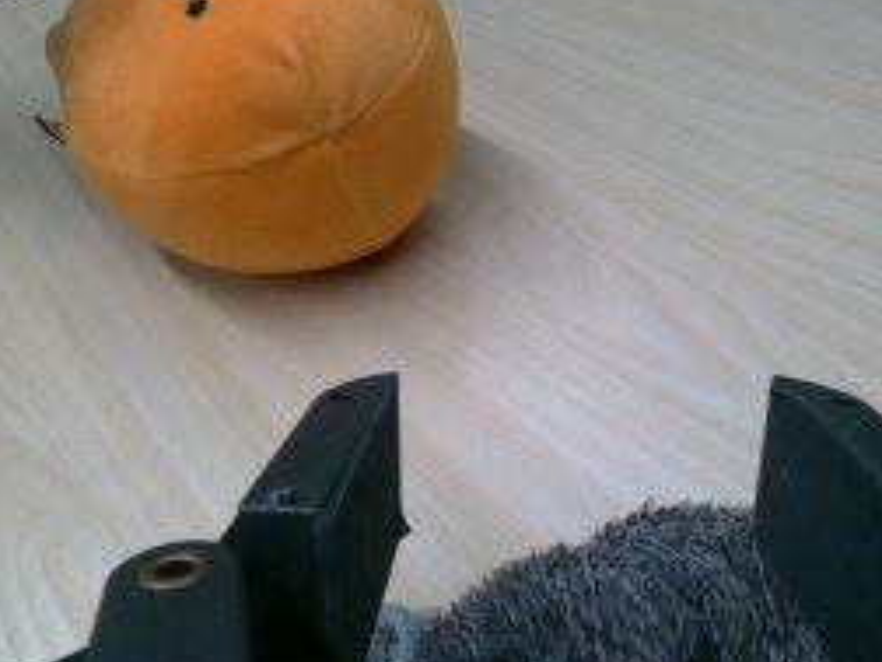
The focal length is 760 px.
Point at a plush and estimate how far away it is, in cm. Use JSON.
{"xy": [253, 113], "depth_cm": 20.1}
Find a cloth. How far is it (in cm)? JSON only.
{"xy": [642, 653], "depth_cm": 12.4}
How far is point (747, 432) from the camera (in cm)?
20.2
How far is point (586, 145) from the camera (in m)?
0.312
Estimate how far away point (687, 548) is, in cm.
14.0
